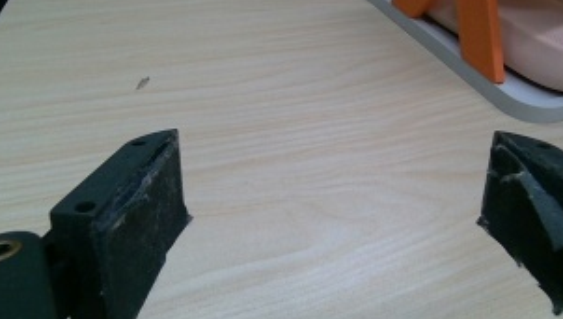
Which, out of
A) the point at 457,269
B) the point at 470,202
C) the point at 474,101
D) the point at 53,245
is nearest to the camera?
the point at 53,245

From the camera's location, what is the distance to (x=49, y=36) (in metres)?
0.320

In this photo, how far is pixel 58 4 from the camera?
1.214ft

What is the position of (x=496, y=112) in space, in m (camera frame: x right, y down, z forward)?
(0.139, -0.030, 0.253)

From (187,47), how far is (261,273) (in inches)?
8.13

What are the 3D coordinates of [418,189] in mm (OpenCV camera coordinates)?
(69, 15, 202)

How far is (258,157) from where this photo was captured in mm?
218

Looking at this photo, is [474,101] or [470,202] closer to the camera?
[470,202]

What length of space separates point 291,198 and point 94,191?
0.130m

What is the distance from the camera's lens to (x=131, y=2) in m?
0.378

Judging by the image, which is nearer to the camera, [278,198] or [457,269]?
[457,269]

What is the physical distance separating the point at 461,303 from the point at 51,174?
19.7 cm

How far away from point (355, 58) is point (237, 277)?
0.200 meters

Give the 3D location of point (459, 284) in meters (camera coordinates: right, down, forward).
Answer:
(0.072, 0.050, 0.163)

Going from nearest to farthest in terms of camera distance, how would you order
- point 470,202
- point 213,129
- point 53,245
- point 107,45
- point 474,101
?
1. point 53,245
2. point 470,202
3. point 213,129
4. point 474,101
5. point 107,45

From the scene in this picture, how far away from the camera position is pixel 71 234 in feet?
0.219

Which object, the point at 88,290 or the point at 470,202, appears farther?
the point at 470,202

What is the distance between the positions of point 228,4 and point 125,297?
349mm

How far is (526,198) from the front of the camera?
0.080 metres

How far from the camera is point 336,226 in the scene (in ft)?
0.606

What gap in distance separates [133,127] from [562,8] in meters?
0.313

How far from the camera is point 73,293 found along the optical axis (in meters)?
0.070

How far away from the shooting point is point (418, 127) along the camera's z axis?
0.239 meters
